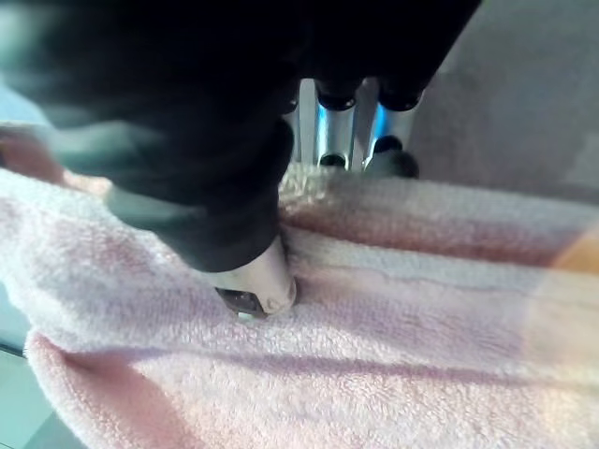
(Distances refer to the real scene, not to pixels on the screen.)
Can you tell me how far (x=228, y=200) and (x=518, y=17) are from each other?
13.6cm

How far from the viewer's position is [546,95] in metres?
0.116

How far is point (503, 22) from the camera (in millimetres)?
111

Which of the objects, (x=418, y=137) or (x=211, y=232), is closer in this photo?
(x=211, y=232)

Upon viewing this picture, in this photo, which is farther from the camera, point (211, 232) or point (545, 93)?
point (545, 93)

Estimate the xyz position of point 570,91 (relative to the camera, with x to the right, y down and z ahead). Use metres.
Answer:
(0.114, -0.058, 0.113)

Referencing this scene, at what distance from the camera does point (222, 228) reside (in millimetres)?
69

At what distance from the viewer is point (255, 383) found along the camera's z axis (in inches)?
4.43

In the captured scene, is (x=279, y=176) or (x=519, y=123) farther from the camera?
(x=519, y=123)

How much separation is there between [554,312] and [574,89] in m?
0.092

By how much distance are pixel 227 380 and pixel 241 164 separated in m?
0.091

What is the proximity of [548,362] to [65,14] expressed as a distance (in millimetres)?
175

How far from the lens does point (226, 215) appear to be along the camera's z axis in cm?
6.7

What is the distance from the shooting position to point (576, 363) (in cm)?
11.5

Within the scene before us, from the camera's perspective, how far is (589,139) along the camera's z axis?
0.385 feet

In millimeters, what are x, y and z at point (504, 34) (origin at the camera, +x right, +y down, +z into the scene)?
(85, -80, 112)

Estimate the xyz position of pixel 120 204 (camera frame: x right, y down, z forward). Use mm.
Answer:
(-38, -7, 63)

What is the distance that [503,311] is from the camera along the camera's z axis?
0.111 m

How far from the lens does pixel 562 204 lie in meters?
0.117

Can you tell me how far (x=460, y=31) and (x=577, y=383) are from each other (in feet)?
0.467
